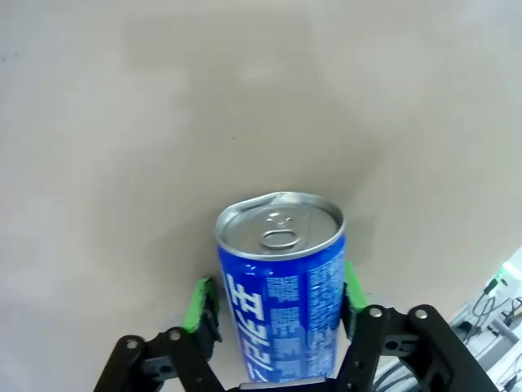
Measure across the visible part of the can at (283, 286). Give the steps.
Actual size ≈ 4.7 cm
Edge pixels: (227, 293), (343, 279)
Size in pixels = √((343 − 227)² + (293 − 279)²) = 117 px
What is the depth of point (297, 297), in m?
0.10
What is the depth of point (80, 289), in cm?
13.1
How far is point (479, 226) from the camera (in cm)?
19.1
